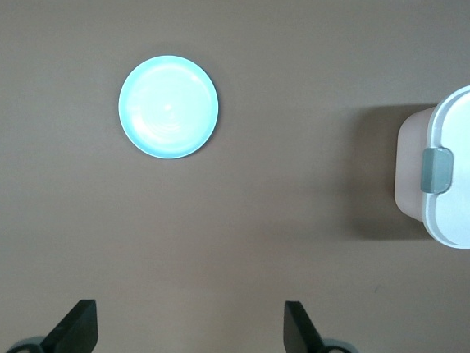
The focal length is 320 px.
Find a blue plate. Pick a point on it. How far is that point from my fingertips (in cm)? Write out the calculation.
Where the fingertips would meet: pixel (190, 319), depth: about 16.4 cm
Blue plate: pixel (168, 101), depth: about 59.5 cm
Forward = object depth - fingertip depth = 59.5 - 16.4 = 43.1 cm
Right of the fingertips: about -6.8 cm
Down from the fingertips: about -24.5 cm
Total distance = sqrt(forward^2 + right^2 + down^2) = sqrt(43.1^2 + (-6.8)^2 + (-24.5)^2) = 50.0 cm
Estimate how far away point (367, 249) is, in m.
0.631
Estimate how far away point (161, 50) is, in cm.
58.9
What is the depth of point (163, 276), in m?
0.656
